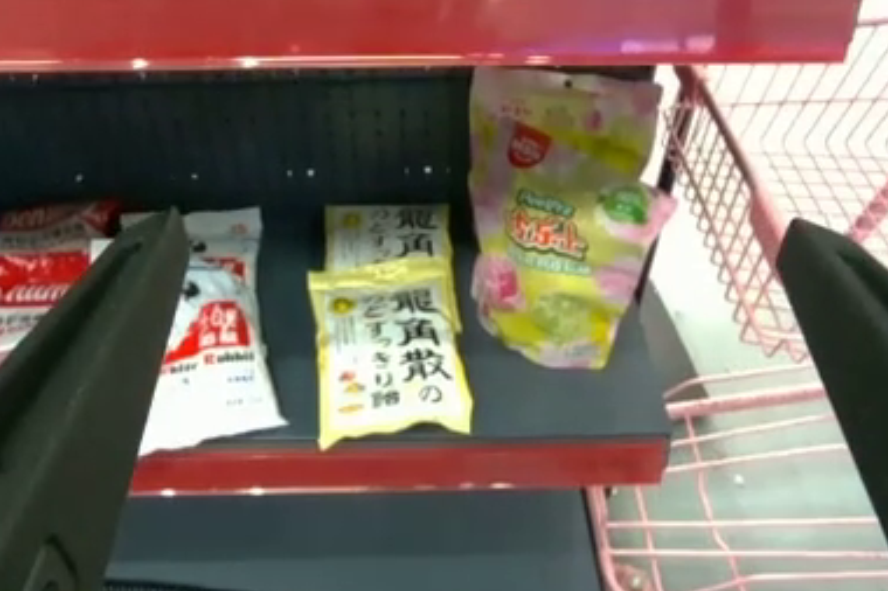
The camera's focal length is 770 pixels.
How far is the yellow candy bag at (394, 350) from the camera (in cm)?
64.5
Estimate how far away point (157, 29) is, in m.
0.333
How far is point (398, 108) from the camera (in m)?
0.715
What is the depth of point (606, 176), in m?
0.588
